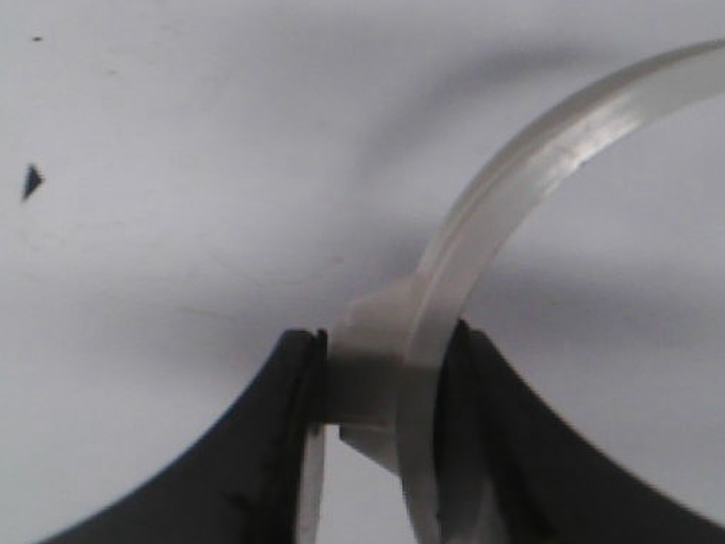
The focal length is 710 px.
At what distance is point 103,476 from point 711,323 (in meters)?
0.185

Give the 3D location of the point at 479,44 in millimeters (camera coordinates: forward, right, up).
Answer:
(189, 32, 62)

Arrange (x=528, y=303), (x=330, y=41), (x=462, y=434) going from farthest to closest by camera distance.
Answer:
(x=528, y=303), (x=330, y=41), (x=462, y=434)

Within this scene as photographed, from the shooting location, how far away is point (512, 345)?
0.211 m

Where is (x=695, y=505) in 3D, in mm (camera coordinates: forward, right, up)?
(226, 104, -72)

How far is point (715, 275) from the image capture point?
0.681 ft

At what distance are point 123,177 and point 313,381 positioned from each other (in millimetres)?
110

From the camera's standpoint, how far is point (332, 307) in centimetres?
20.7

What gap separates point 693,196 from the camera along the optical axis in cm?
20.1

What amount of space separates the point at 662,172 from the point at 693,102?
0.332ft

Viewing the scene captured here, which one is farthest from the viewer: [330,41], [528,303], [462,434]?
[528,303]

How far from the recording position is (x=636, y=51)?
191 mm

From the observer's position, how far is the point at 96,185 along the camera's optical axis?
0.641 feet

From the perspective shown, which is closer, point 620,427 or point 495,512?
point 495,512

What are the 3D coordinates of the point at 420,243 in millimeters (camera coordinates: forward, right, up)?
(203, 17, 8)

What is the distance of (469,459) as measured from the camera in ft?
0.309

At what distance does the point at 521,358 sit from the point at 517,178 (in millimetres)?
115

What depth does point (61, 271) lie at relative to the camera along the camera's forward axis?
0.659ft

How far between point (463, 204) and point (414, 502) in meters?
0.051

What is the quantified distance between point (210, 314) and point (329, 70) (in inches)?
3.02

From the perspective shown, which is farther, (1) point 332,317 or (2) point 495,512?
(1) point 332,317

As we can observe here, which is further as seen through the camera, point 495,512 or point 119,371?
point 119,371

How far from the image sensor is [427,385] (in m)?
0.117
